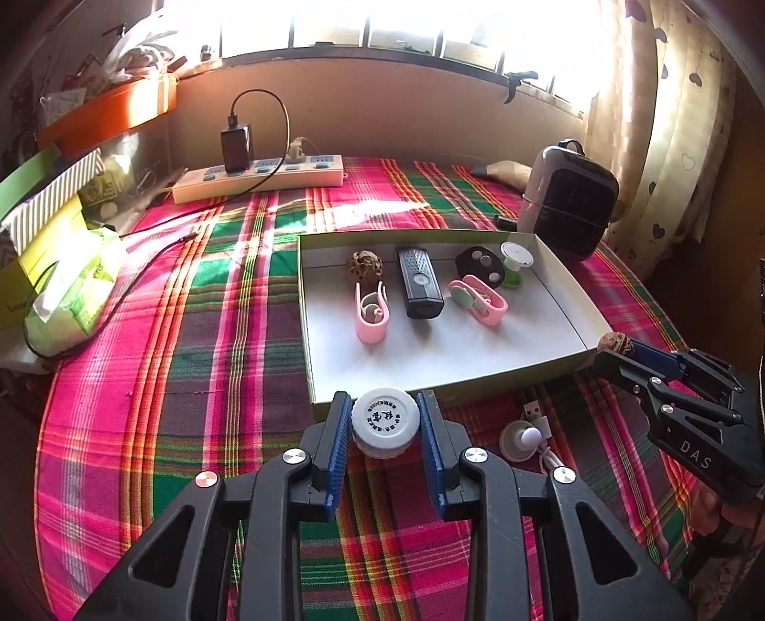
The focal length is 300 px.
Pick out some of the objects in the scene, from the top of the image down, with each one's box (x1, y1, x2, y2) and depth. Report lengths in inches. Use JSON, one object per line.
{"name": "black power adapter", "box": [221, 113, 254, 173], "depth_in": 12.3}
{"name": "white power strip", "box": [172, 155, 344, 203], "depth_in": 13.9}
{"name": "shallow white box", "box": [298, 229, 611, 420], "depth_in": 9.3}
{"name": "black oval object", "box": [455, 246, 505, 289], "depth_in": 9.9}
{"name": "black remote control", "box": [398, 247, 444, 319], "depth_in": 8.1}
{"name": "pink plastic clip", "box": [448, 274, 508, 326], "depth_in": 8.6}
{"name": "pink plastic clip", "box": [355, 281, 389, 344], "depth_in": 8.3}

